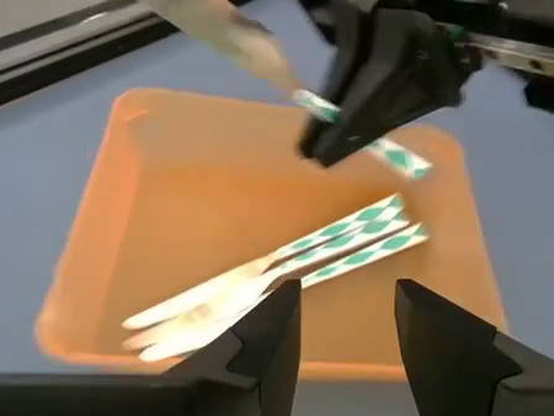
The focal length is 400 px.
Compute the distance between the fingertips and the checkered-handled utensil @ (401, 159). 11.8 cm
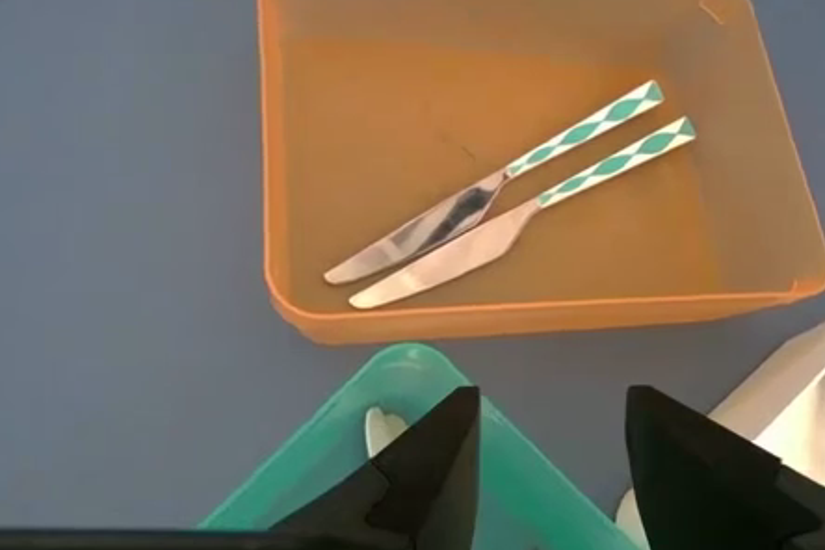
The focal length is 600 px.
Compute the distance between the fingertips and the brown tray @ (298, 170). 22.8 cm
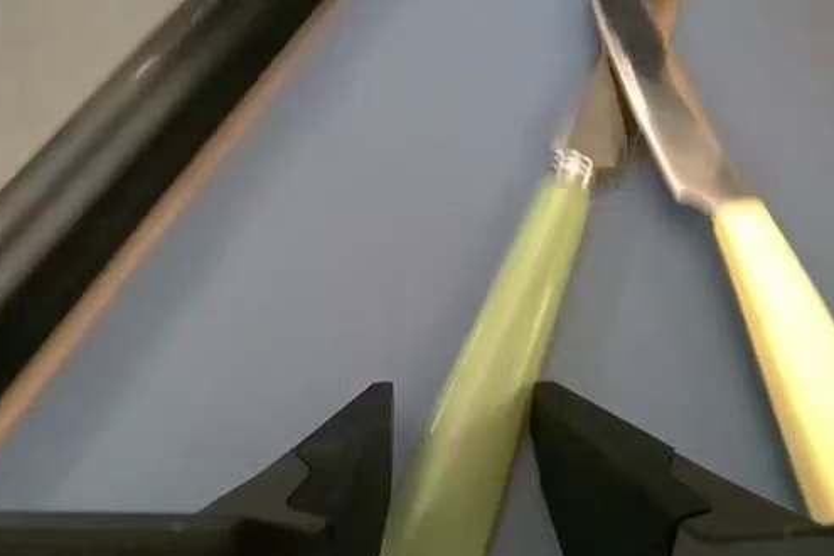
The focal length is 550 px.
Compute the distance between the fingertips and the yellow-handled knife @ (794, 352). 6.4 cm
